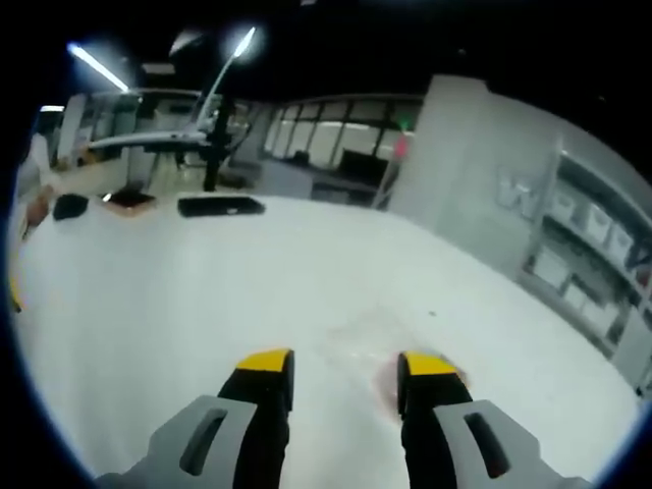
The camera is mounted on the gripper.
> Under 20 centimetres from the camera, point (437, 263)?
no
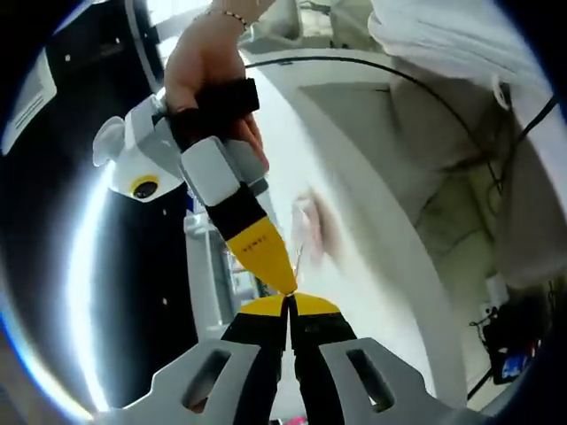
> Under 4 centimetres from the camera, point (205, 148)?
no
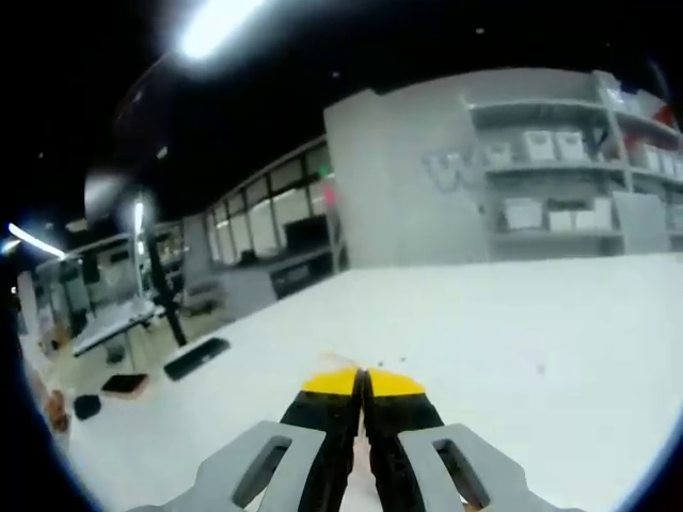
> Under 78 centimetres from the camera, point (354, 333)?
yes
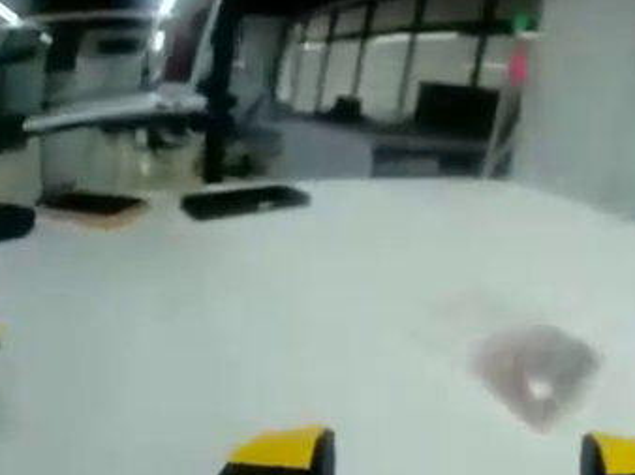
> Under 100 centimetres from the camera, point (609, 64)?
no
